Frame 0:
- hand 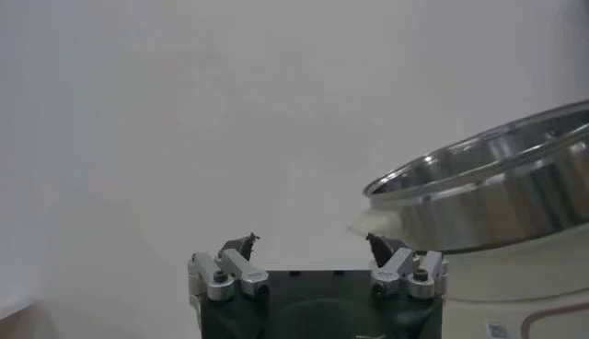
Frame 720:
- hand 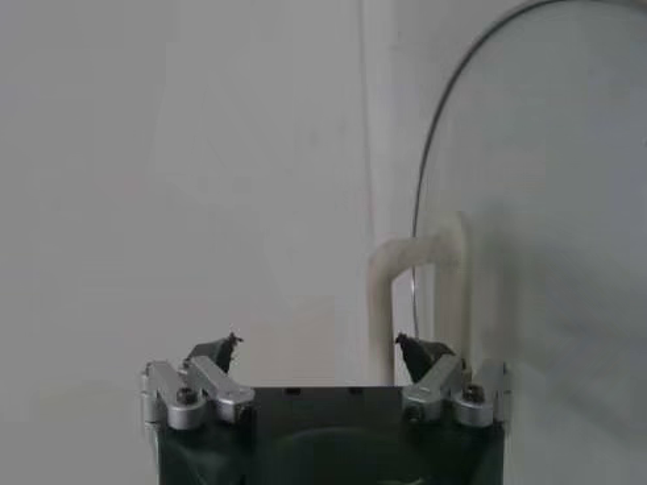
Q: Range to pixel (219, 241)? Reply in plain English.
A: Depth: 521 millimetres.
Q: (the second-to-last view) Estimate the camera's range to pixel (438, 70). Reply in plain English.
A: Roughly 772 millimetres.
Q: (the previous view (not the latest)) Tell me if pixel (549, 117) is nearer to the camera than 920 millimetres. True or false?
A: True
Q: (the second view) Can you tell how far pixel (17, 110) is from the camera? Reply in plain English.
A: The camera is 479 millimetres from pixel (17, 110).
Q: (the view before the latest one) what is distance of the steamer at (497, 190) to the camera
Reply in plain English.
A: 251 millimetres.
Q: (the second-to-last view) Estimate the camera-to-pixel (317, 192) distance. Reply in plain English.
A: About 699 millimetres from the camera.
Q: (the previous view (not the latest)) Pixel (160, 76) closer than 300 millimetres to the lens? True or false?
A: False
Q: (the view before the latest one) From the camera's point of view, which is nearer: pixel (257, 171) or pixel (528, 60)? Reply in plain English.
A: Pixel (257, 171).
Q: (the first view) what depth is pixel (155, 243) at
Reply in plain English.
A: Approximately 641 millimetres.
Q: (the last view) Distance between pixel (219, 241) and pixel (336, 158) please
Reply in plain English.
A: About 177 millimetres.
